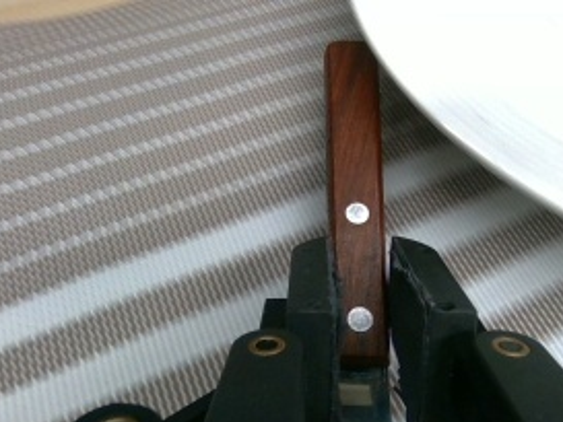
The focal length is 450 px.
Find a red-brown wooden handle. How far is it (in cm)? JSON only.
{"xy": [349, 62], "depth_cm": 11.4}
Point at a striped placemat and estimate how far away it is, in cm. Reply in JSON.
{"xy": [126, 118], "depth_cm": 14.7}
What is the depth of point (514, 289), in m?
0.124
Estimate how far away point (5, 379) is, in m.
0.109
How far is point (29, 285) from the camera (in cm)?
12.0
